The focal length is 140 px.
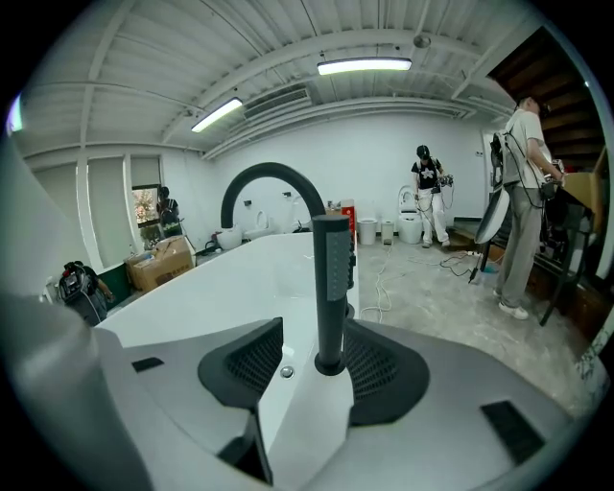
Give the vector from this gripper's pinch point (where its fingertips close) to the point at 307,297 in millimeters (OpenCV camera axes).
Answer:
(9, 422, 1172)

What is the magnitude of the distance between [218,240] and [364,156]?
15.700 ft

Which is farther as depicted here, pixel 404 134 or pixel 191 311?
pixel 404 134

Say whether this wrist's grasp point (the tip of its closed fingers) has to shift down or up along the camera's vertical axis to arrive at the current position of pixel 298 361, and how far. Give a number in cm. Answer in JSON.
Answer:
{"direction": "down", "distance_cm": 64.0}

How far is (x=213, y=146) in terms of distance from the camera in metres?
3.968

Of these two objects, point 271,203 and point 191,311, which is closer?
point 191,311

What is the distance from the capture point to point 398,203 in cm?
316.2

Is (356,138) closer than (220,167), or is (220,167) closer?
(356,138)

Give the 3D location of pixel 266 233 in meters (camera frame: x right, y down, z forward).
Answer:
(-1.166, -0.348, 4.027)

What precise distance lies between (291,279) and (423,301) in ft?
4.583

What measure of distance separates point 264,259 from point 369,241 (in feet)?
8.390

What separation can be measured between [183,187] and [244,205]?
2091mm

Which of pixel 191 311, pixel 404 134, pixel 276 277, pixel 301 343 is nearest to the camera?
pixel 191 311

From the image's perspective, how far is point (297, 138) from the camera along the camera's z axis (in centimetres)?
349.1

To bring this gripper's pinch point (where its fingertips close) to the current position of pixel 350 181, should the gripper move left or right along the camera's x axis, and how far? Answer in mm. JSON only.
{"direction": "right", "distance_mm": 1118}

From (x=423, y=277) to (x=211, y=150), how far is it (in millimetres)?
6177

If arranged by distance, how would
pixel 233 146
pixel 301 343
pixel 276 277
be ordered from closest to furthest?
pixel 301 343 → pixel 276 277 → pixel 233 146

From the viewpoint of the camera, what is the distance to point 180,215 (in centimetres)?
357.4

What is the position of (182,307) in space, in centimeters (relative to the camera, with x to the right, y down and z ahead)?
(-67.0, 33.2, 60.4)

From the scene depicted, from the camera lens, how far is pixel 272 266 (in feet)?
4.371

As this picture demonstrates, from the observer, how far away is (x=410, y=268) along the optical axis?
1906mm

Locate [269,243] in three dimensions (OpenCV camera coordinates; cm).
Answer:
(-36.2, -2.5, 135.0)

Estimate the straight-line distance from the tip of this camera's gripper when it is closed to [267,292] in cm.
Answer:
124.4

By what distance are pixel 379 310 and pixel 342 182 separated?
320.8 centimetres

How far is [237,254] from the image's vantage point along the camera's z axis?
41.22 inches

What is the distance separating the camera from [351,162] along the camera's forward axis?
3.304 meters

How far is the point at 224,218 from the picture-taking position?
29.1cm
